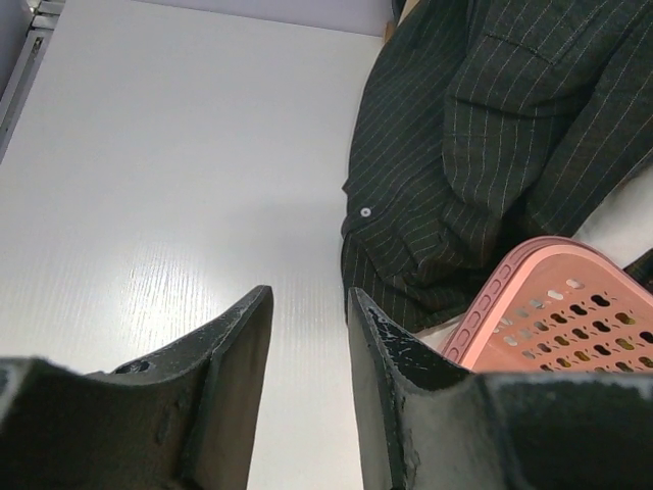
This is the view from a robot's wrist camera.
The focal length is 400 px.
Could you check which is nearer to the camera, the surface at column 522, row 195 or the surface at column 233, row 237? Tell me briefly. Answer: The surface at column 522, row 195.
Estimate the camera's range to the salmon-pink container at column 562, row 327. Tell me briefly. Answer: Somewhere near 355 mm.
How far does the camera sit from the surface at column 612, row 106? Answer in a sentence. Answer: It's about 251 mm away.
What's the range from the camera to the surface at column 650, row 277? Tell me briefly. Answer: Roughly 376 mm.
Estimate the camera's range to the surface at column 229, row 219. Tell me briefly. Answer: Looks like 445 mm.
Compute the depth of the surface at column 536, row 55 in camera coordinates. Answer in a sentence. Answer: That's 267 mm.
